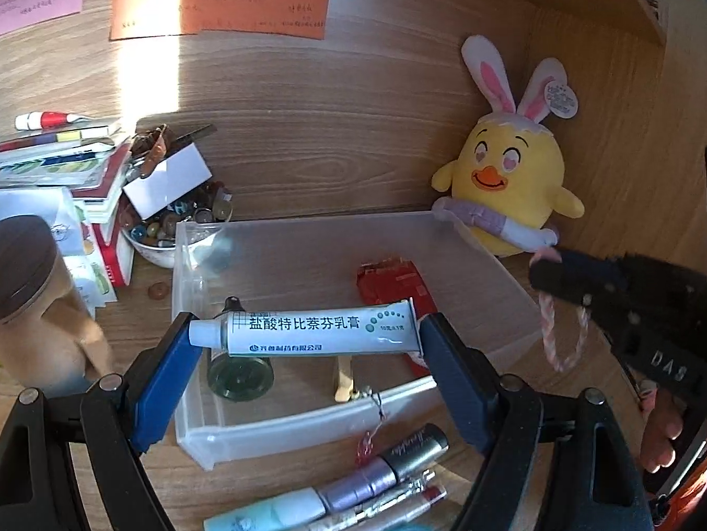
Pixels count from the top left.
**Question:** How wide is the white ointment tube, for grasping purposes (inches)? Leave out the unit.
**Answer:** 0.6

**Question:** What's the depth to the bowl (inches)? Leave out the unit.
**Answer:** 9.9

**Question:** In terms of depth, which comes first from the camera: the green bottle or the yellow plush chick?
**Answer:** green bottle

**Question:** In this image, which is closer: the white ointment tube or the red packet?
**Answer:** white ointment tube

